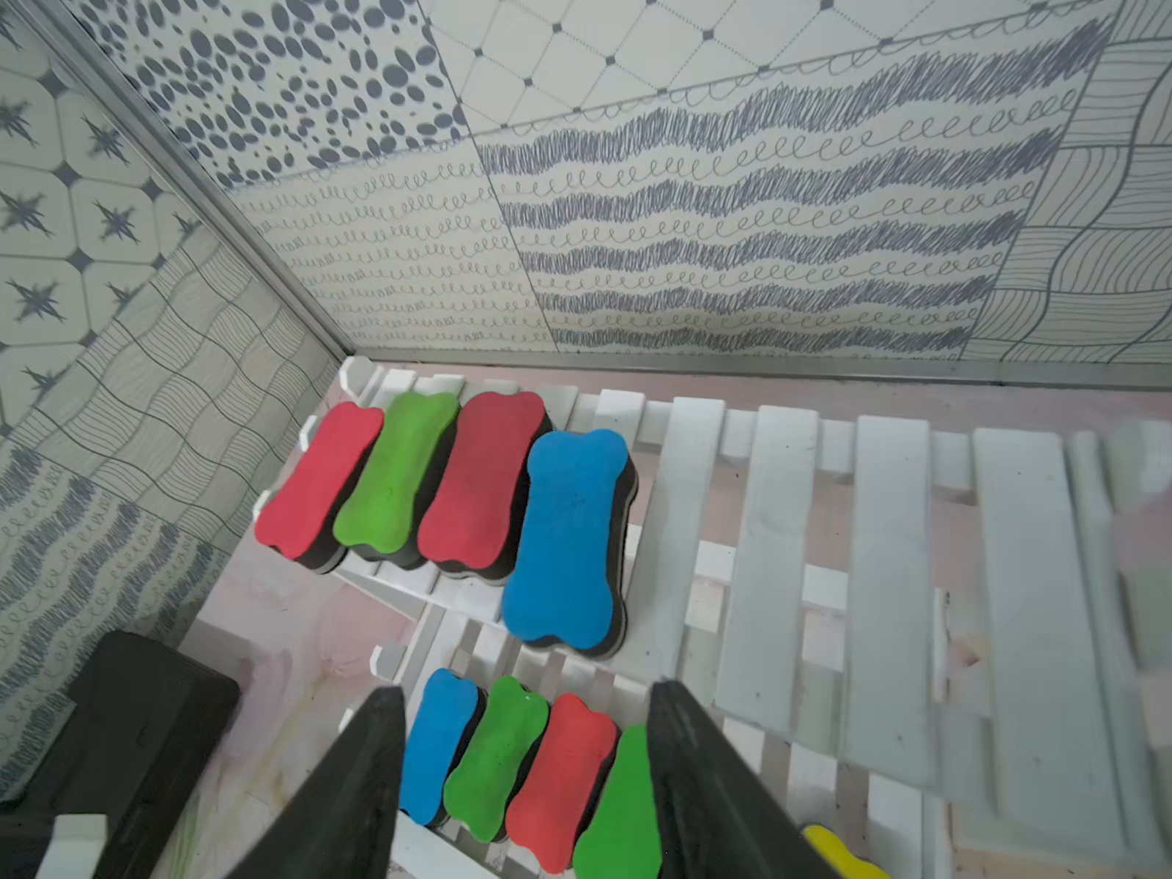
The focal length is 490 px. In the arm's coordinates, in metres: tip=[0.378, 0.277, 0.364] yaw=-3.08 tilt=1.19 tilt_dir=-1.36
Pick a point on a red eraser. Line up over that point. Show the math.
Red eraser: at (483, 480)
Spot straight below the gripper: (600, 764)
Gap right in the picture ≈ -0.032 m
Gap up in the picture ≈ 0.084 m
Picture right, in the arm's axes = (cos(yaw), sin(yaw)) = (cos(-3.08), sin(-3.08)) = (-0.998, -0.062)
Picture up, in the arm's axes = (-sin(yaw), cos(yaw)) = (0.062, -0.998)
Move = gap right × picture right + gap up × picture up = -0.032 × (-0.998, -0.062) + 0.084 × (0.062, -0.998) = (0.037, -0.082) m
Goal = tip + move = (0.378, 0.277) + (0.037, -0.082) = (0.415, 0.195) m
Length of the move = √(0.037² + (-0.082)²) = 0.090 m
Lined up before moving (within 0.02 m)? 0.090 ≥ 0.02, so no
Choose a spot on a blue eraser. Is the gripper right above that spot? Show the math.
Blue eraser: at (567, 540)
Spot straight below the gripper: (600, 764)
Gap right in the picture ≈ -0.001 m
Gap up in the picture ≈ 0.056 m
Picture right, in the arm's axes = (cos(yaw), sin(yaw)) = (cos(-3.08), sin(-3.08)) = (-0.998, -0.062)
Picture up, in the arm's axes = (-sin(yaw), cos(yaw)) = (0.062, -0.998)
Move = gap right × picture right + gap up × picture up = -0.001 × (-0.998, -0.062) + 0.056 × (0.062, -0.998) = (0.004, -0.056) m
Goal = tip + move = (0.378, 0.277) + (0.004, -0.056) = (0.382, 0.221) m
Length of the move = √(0.004² + (-0.056)²) = 0.056 m
Lined up (within 0.02 m)? 0.056 ≥ 0.02, so no
